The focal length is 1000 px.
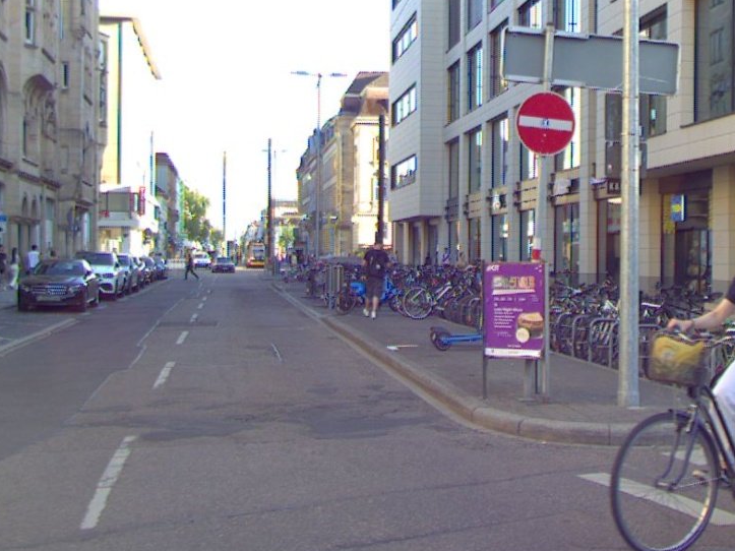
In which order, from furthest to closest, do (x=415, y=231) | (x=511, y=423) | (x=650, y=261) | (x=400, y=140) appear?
(x=415, y=231) → (x=400, y=140) → (x=650, y=261) → (x=511, y=423)

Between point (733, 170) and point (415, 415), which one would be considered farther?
point (733, 170)

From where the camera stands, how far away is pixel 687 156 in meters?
25.3

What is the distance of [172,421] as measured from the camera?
31.1ft

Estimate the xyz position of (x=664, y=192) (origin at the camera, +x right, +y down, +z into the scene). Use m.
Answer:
(9.28, -2.47, 30.77)

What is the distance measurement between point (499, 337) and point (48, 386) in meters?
5.70

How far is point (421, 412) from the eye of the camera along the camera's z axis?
31.8ft

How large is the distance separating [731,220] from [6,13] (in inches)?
1335

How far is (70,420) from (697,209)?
22.6m

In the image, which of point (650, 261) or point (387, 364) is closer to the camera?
point (387, 364)

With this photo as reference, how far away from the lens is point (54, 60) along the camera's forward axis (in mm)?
58115

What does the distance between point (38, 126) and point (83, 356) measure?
42.2 metres

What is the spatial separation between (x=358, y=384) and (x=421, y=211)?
176ft

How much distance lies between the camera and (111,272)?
36403 millimetres

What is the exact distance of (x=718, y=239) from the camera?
26.3 meters

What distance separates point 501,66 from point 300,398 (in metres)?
3.95

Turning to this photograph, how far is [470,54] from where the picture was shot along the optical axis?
56178 mm

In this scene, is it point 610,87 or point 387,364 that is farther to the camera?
point 387,364

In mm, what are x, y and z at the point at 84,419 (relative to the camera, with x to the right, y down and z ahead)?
(-2650, 1301, 9582)

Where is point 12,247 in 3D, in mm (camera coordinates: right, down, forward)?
(-16029, -1229, 46155)

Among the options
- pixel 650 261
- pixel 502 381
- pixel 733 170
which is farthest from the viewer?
pixel 650 261

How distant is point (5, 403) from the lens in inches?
426

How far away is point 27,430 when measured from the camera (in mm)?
8919
